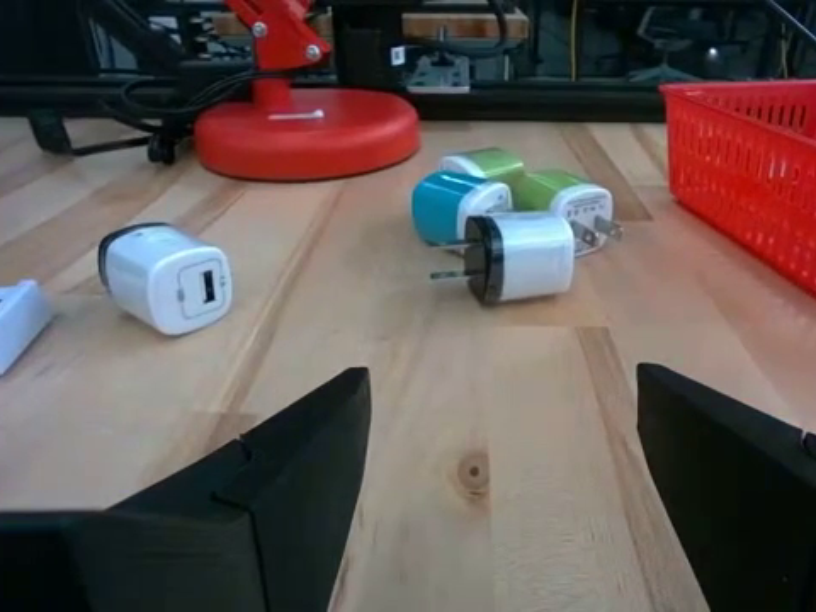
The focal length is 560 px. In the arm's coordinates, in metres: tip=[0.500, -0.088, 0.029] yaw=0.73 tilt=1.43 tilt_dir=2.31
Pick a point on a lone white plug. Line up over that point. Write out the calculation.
Lone white plug: pixel (167, 276)
Spot straight below the gripper: (510, 524)
Gap right in the picture ≈ -0.106 m
Gap up in the picture ≈ 0.072 m
Picture right, in the arm's axes = (cos(yaw), sin(yaw)) = (cos(0.73), sin(0.73)) = (0.745, 0.667)
Picture up, in the arm's axes = (-sin(yaw), cos(yaw)) = (-0.667, 0.745)
Move = gap right · picture right + gap up · picture up = -0.106 · (0.745, 0.667) + 0.072 · (-0.667, 0.745) = (-0.127, -0.017) m
Goal = tip + move = (0.500, -0.088) + (-0.127, -0.017) = (0.373, -0.105) m
Distance to move = √((-0.127)² + (-0.017)²) = 0.128 m
Lined up to begin with (within 0.02 m)? 0.128 ≥ 0.02, so no
